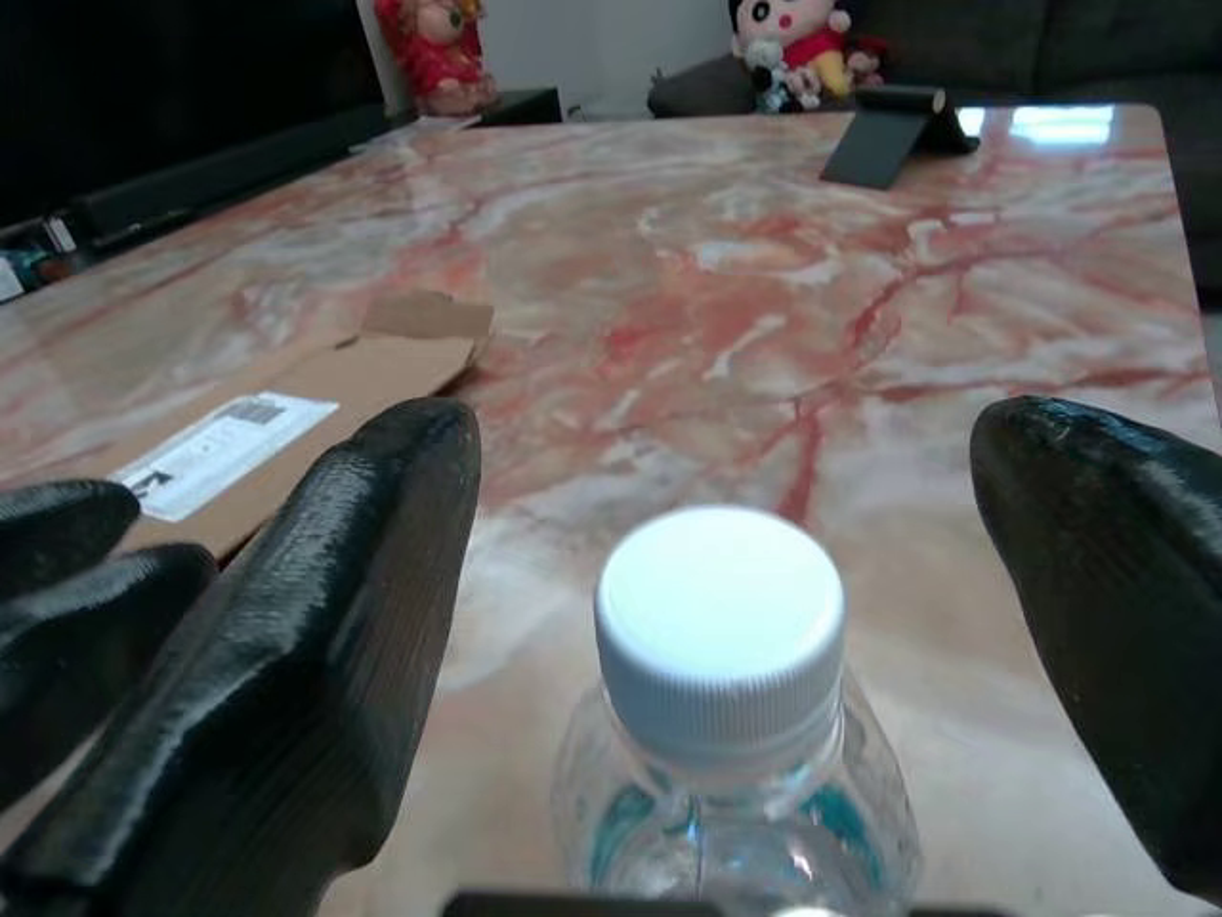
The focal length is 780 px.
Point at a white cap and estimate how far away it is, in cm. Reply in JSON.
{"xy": [718, 602], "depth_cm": 8.9}
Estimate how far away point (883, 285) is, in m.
0.464
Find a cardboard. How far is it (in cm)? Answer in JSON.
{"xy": [413, 344], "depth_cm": 45.0}
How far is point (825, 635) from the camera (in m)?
0.084
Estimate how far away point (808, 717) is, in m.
0.086
